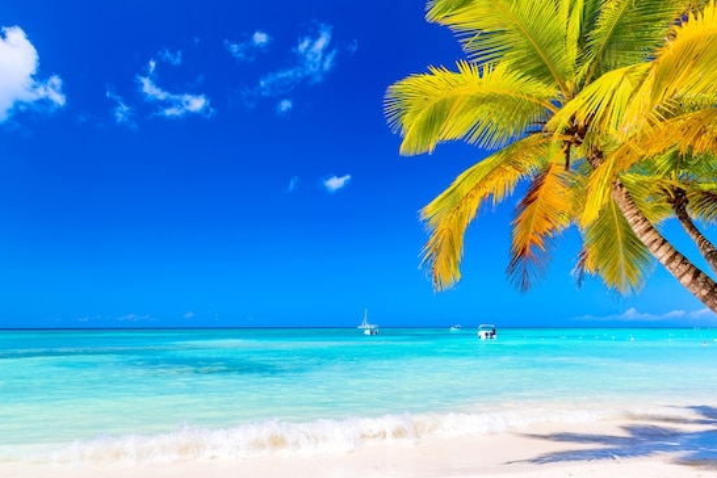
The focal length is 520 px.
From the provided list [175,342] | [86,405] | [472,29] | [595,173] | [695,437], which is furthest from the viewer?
[175,342]

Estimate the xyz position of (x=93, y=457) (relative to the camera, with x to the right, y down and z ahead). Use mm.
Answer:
(-3938, 3258, 7797)

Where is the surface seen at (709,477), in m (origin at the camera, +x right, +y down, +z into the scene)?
(3.90, 2.64, 5.69)

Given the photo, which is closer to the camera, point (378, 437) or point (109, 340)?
point (378, 437)

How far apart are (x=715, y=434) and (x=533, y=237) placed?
20.7ft

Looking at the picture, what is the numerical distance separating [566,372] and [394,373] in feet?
23.9

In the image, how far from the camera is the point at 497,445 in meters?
8.19

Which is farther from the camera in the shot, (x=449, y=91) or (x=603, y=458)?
(x=603, y=458)

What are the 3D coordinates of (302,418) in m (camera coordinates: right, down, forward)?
(-1.16, 3.73, 10.84)

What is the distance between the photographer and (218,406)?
40.8 feet

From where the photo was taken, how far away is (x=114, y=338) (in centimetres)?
7101

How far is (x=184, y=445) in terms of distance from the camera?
8.09 m

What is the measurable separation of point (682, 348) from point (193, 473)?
4921cm

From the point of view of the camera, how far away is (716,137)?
3.98 m

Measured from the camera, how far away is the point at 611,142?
17.3 feet

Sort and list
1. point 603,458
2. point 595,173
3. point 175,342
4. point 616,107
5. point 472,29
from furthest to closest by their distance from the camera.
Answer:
point 175,342 → point 603,458 → point 472,29 → point 595,173 → point 616,107

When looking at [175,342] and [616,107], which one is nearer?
[616,107]

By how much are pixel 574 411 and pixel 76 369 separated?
20403mm

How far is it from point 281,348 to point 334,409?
30.9 m

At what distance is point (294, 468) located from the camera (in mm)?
7139

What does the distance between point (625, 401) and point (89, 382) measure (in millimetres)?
16385

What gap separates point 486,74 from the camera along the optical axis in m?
4.96

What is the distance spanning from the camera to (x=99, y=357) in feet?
99.7
